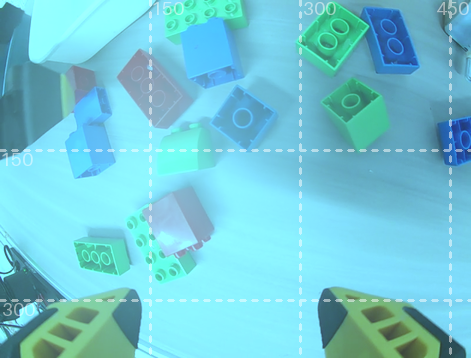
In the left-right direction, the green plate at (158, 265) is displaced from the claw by 64 mm left.
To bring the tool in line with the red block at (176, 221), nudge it left.
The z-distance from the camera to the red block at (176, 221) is 161 mm.
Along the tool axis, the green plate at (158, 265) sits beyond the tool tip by 76 mm.
